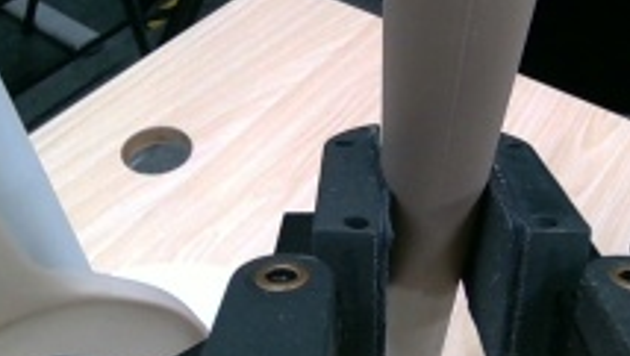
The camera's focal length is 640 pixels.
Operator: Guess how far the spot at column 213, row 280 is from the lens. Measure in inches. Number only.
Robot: 15.2
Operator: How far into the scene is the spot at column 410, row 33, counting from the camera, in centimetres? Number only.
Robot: 7.5
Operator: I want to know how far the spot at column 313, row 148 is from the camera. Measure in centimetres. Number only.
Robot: 48.4
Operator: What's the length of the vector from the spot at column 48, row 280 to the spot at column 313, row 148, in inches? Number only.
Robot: 12.9
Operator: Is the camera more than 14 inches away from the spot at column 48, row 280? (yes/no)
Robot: no
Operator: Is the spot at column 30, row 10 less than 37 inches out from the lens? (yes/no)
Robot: no
